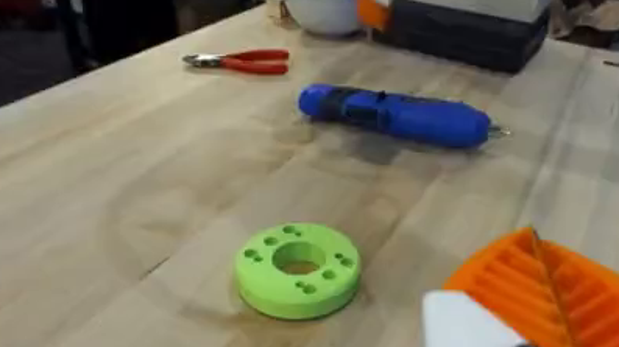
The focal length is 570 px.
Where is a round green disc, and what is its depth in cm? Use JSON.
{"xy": [298, 259], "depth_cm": 41.9}
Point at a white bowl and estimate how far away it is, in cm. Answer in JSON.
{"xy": [326, 13], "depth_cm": 79.5}
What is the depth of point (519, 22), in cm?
76.7
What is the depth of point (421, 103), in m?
0.58
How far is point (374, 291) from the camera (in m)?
0.41
